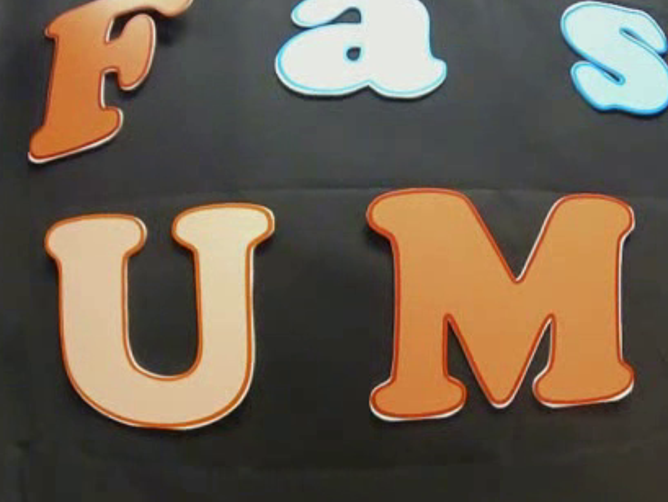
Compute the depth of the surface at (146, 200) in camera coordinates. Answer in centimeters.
68.4 centimeters
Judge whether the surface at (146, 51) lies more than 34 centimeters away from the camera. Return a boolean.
True
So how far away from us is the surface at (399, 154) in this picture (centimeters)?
66.8 centimeters
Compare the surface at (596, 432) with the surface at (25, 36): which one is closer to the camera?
The surface at (596, 432)
